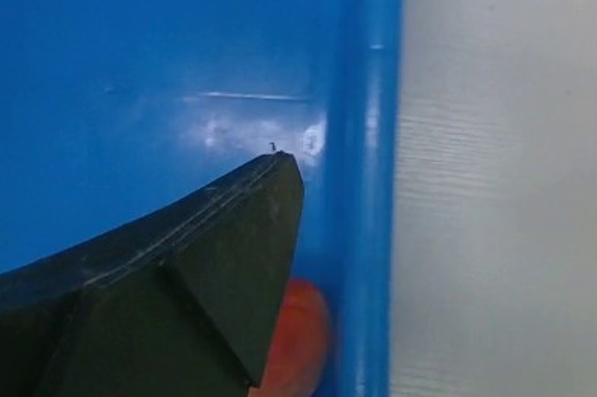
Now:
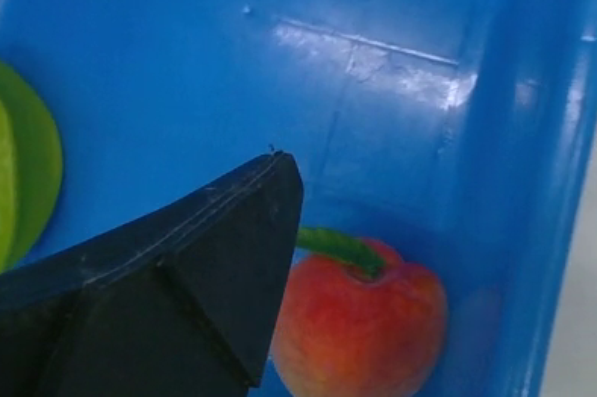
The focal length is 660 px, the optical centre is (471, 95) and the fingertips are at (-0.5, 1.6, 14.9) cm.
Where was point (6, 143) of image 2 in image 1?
out of view
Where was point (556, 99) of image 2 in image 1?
[361, 104]
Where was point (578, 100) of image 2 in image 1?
[376, 107]
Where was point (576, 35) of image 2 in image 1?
[367, 46]
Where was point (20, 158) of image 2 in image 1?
out of view
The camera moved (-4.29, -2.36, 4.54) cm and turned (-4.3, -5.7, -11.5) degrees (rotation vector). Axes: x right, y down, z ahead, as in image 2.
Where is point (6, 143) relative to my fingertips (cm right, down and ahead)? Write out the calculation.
Match in image 1: out of view, so can't triangulate
Depth: about 27.1 cm
Right of the camera: about -19.3 cm
Down from the camera: about 2.0 cm
Offset = (right, down, depth) - fingertips = (-19.3, 2.0, 27.1) - (-0.5, 1.6, 14.9) = (-18.8, 0.4, 12.2) cm
Between the fingers? no
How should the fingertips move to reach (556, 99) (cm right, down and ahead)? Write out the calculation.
Match in image 1: (361, 104)
Lens distortion: small
Without the rotation = (361, 104) rotated by (4.3, 5.7, 11.5) degrees = (432, 39)
Shift in x = 432 - 556 = -124 px
Pixels from centre = 432 - 471 = -39 px
Depth = (focal length * move right - pixels from centre * move ahead) / shift = (660 * (-4.29) - (-39) * 4.54) / (-124) = (-2831.4 - (-177.06)) / (-124) = -2654.34 / (-124) = 21.4 cm
Right of the camera = (x - centre x) * depth / focal length = (556 - 471) * 21.4 / 660 = 2.8 cm
Down from the camera = (y - centre y) * depth / focal length = (99 - 95) * 21.4 / 660 = 0.1 cm
Offset = (right, down, depth) - fingertips = (2.8, 0.1, 21.4) - (-0.5, 1.6, 14.9) = (3.3, -1.5, 6.5) cm
Between the fingers? no
